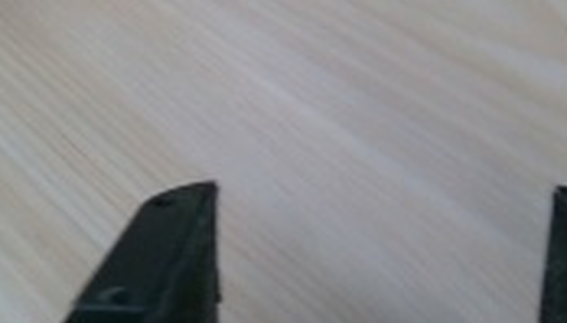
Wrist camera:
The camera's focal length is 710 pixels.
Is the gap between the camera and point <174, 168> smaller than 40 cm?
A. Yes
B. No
A.
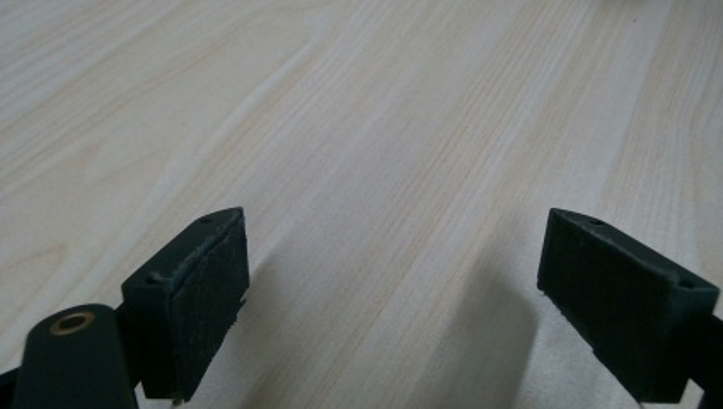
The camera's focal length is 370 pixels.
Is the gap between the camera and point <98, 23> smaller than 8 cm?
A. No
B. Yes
A.
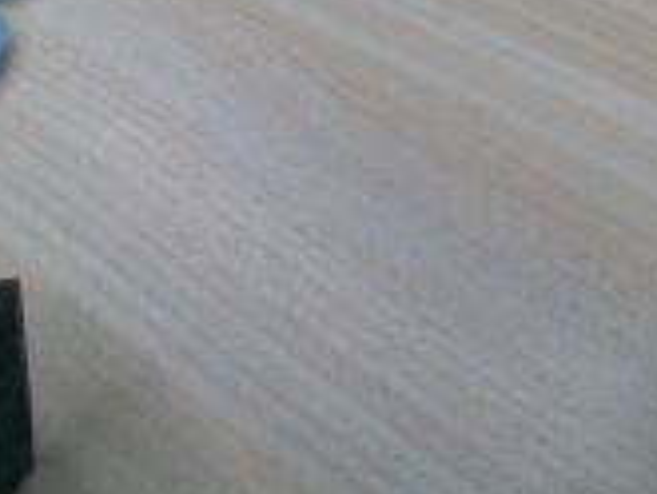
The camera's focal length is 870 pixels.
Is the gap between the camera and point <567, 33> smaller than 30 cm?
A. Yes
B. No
A.
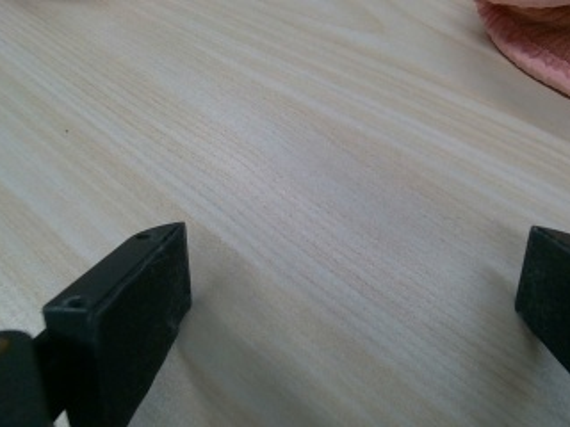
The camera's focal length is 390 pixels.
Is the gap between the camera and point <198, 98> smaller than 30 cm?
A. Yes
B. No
A.
